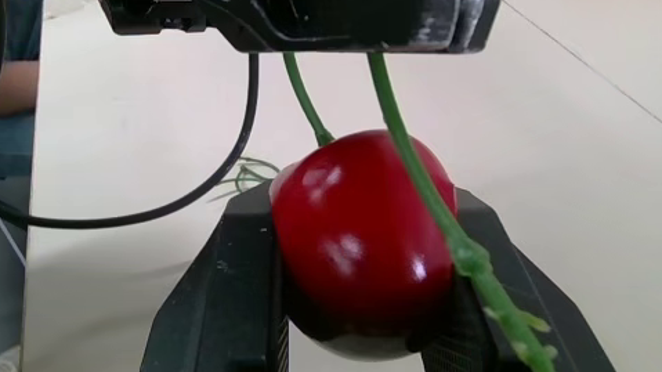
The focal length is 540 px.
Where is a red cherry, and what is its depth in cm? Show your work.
Location: (366, 257)
Edges: (304, 160), (407, 351)
Size in pixels = sqrt((407 - 304)^2 + (351 - 160)^2) = 217 px
Actual size: about 2.8 cm
Depth = focal length * actual size / size in pixels = 540 * 2.8 / 217 = 7.0 cm
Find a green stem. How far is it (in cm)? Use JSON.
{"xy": [470, 257], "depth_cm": 6.4}
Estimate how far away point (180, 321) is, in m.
0.061
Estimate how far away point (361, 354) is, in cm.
7.0
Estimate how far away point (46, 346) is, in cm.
28.6
